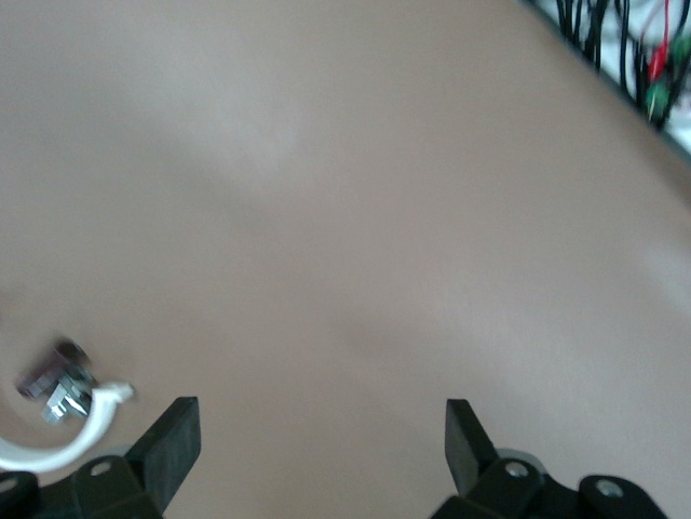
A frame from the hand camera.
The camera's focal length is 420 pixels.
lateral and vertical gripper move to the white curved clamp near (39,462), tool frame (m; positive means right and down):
(-0.315, 0.169)
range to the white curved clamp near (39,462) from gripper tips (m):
0.441
